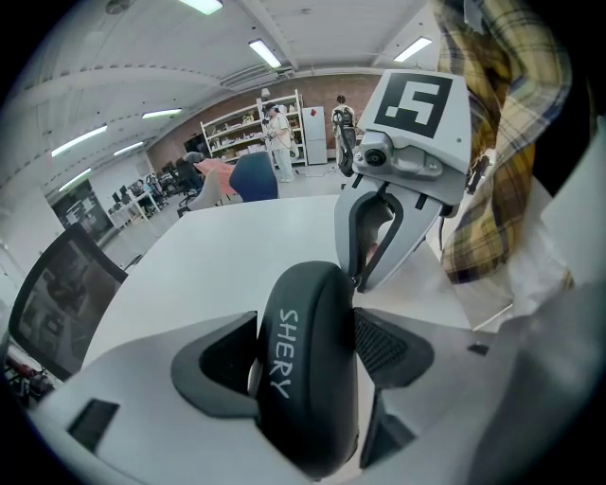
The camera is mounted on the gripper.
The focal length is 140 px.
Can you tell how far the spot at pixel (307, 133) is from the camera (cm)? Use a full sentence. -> The estimated depth of the spot at pixel (307, 133) from the camera is 314.0 cm.
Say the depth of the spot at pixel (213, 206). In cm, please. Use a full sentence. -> The spot at pixel (213, 206) sits 108.8 cm from the camera.
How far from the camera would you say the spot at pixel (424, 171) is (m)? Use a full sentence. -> Along the camera's viewing axis, the spot at pixel (424, 171) is 0.081 m out.
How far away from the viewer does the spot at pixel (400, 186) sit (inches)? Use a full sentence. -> From the viewpoint of this photo, the spot at pixel (400, 186) is 4.1 in away.
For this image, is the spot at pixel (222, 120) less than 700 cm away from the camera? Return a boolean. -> true
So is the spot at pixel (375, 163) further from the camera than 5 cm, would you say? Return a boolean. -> true
